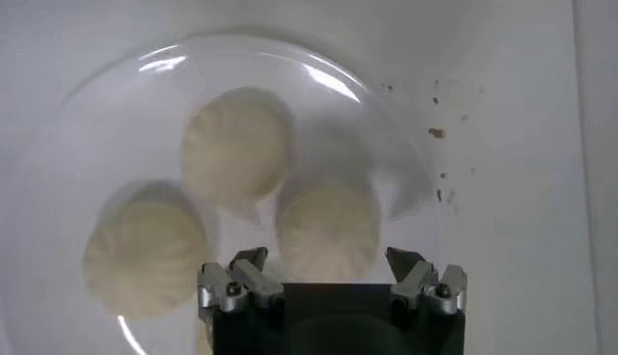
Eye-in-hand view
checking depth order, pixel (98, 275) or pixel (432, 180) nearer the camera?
pixel (98, 275)

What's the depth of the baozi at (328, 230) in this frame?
25.2 centimeters

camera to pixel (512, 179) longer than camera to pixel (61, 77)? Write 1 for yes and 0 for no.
1

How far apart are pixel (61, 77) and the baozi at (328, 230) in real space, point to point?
23.2 centimeters

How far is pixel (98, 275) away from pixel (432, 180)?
27.0 centimeters

